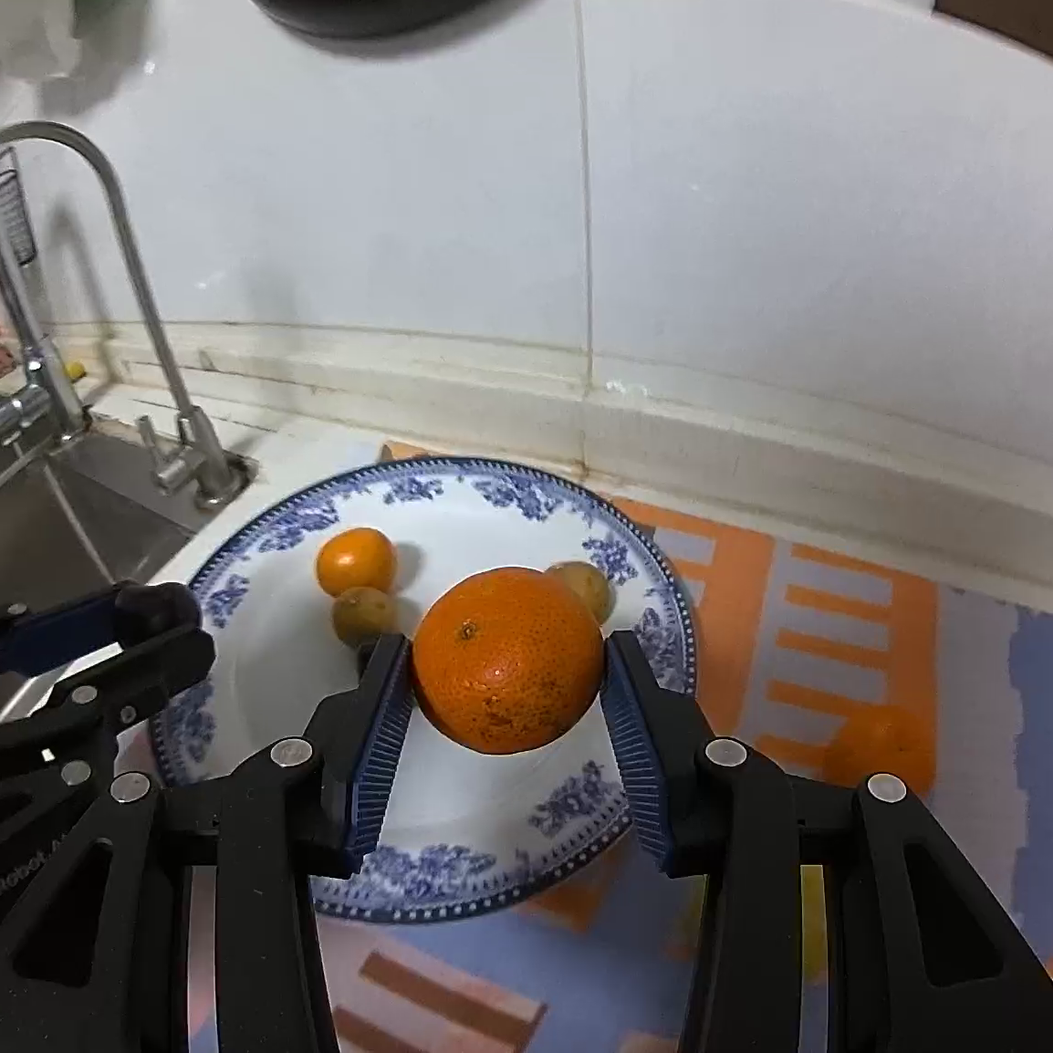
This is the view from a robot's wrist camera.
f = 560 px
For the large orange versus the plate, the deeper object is the plate.
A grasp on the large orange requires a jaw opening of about 1.5 inches.
